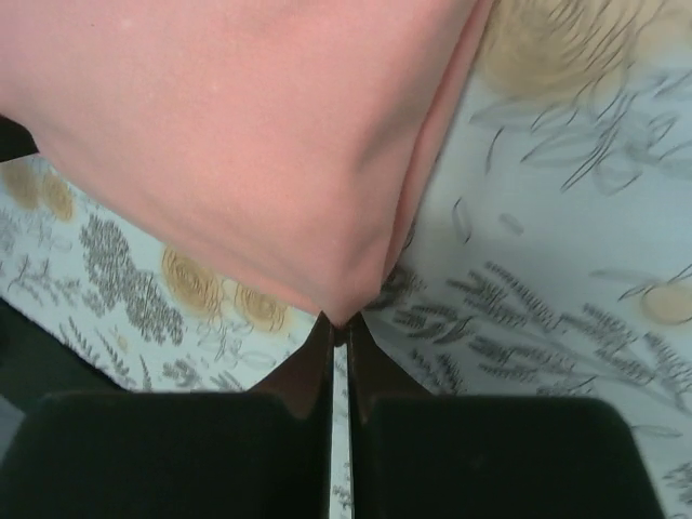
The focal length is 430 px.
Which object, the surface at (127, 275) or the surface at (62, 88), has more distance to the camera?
surface at (127, 275)
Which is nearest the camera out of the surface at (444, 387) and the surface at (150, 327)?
surface at (444, 387)
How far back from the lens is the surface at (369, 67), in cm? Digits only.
10.1
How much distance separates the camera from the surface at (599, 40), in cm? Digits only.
9.5
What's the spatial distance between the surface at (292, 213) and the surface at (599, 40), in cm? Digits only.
8.4
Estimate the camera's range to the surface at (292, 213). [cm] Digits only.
11.9
